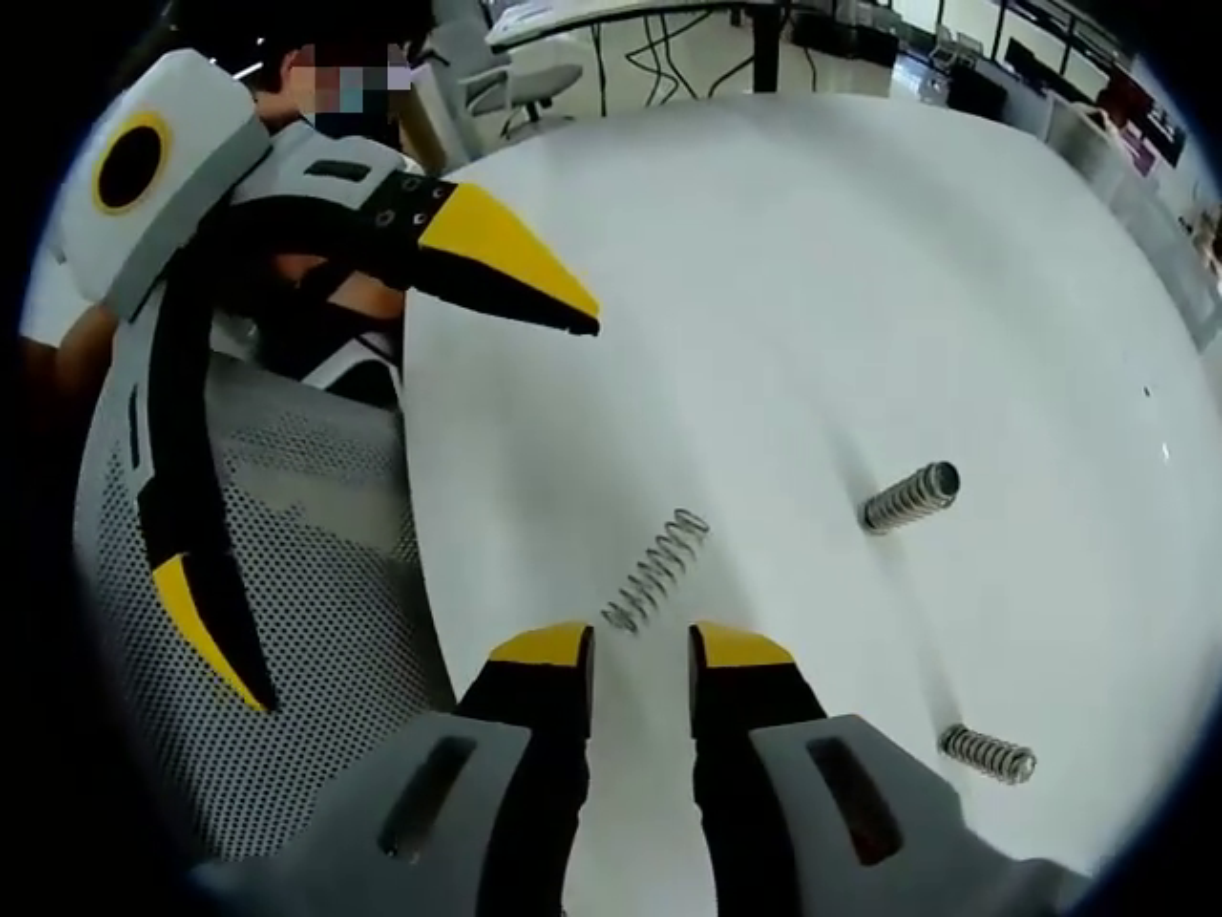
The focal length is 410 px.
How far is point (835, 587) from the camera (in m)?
0.14
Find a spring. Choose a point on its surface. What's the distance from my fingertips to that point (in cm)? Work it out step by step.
Where the fingertips would meet: at (639, 637), depth ≈ 12.5 cm
Spring: at (673, 553), depth ≈ 15.4 cm
Forward = object depth - fingertip depth = 15.4 - 12.5 = 2.9 cm
Right of the fingertips ≈ 1.4 cm
Down from the fingertips ≈ -2.2 cm
Distance = sqrt(forward^2 + right^2 + down^2) = sqrt(2.9^2 + 1.4^2 + (-2.2)^2) = 3.9 cm
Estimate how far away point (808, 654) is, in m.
0.13
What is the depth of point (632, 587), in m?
0.15
